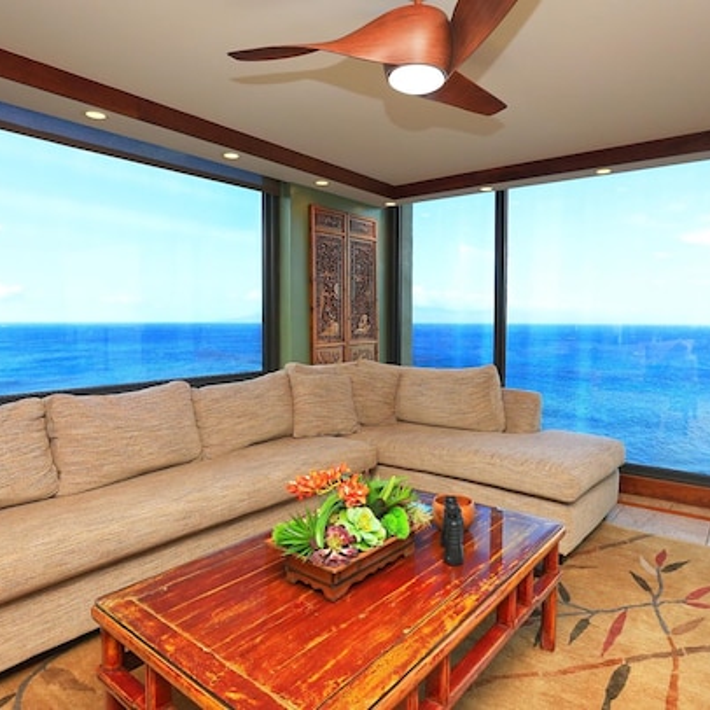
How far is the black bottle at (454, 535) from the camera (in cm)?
178.4
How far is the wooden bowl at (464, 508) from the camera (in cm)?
205.3
